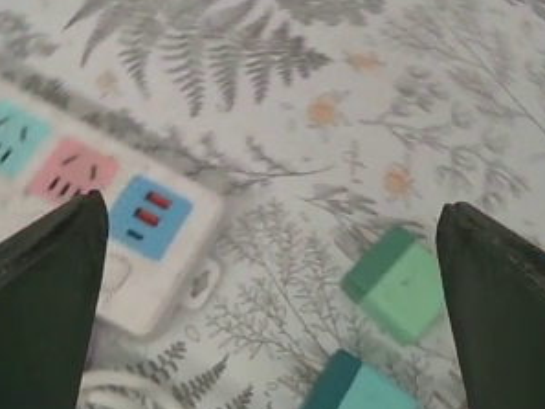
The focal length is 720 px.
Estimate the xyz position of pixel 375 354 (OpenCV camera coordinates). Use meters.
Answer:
(0.051, 0.074, 0.370)

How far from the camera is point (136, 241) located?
0.348 metres

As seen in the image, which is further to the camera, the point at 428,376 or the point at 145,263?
the point at 428,376

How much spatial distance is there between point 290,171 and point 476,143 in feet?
0.360

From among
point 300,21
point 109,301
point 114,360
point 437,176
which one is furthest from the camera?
point 300,21

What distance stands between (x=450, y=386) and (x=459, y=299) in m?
0.251

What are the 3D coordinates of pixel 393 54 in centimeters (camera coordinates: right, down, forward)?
(7.4, -9.2, 43.1)

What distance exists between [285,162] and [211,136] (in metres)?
0.044

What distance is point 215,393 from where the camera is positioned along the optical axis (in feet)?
1.172

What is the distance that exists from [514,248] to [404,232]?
25.3cm

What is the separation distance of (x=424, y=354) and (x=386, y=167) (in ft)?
0.336

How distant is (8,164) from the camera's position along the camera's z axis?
14.04 inches

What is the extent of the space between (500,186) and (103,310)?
0.224m

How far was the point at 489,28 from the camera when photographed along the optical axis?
44.3 centimetres

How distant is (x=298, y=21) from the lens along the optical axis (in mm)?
435

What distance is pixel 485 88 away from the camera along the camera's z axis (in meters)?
0.428

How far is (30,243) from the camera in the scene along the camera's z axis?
0.378 ft

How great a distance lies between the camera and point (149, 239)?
0.349 m

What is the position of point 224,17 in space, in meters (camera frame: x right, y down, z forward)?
(-0.029, -0.114, 0.431)

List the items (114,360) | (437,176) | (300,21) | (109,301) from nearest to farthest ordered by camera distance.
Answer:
(109,301), (114,360), (437,176), (300,21)

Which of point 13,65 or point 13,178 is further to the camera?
point 13,65

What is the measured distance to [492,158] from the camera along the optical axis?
1.351 ft
